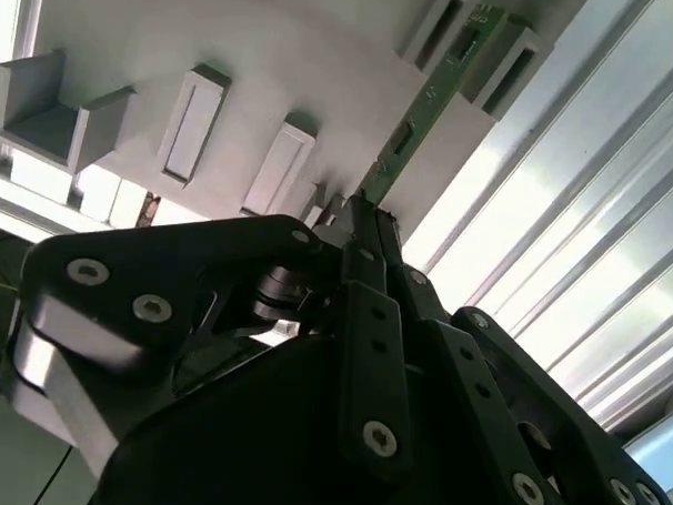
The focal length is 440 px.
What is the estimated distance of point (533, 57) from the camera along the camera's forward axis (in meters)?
0.175

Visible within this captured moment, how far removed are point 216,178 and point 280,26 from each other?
0.269 ft

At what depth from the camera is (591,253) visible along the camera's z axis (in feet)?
0.838

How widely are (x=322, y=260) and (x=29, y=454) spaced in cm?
182.5

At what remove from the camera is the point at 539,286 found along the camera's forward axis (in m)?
0.270

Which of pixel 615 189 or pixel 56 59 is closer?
pixel 56 59

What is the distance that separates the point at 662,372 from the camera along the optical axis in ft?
0.987

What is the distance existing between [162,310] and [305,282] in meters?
0.045

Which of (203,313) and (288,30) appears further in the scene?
(288,30)

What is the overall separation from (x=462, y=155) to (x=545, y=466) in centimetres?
16.0

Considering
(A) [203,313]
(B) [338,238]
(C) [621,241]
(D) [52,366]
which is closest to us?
(D) [52,366]

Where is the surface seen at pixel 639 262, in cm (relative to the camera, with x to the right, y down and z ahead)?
(17.9, 0.6, 25.7)

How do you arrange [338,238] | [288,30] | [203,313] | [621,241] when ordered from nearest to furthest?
[203,313], [338,238], [288,30], [621,241]

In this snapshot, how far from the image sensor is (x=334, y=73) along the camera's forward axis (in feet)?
0.667

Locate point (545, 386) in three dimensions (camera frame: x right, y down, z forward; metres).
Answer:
(0.050, 0.032, 0.105)

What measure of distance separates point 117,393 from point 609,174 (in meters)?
0.249

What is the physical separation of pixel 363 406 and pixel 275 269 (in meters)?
0.048

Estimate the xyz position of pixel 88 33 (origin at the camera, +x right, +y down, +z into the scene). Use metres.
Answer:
(-0.114, -0.100, 0.199)

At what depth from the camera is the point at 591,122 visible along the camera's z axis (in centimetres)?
21.7

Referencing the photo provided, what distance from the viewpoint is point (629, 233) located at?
24.7 centimetres

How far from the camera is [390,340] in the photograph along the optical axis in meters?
0.089

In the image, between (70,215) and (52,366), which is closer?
(52,366)

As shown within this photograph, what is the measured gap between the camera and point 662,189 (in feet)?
0.765
